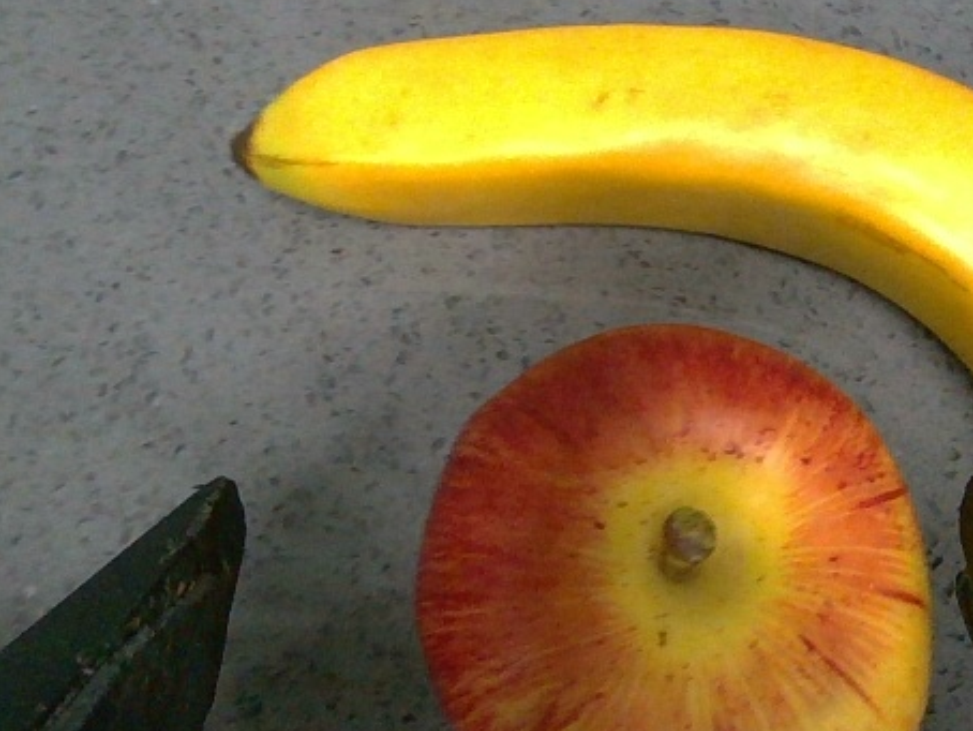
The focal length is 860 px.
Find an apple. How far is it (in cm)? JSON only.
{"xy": [674, 584], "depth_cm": 9.8}
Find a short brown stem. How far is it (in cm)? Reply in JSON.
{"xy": [689, 530], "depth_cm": 9.9}
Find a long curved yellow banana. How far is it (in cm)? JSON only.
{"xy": [856, 161], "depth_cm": 14.9}
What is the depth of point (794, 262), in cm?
17.9
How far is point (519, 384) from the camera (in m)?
0.113
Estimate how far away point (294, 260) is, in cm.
18.5
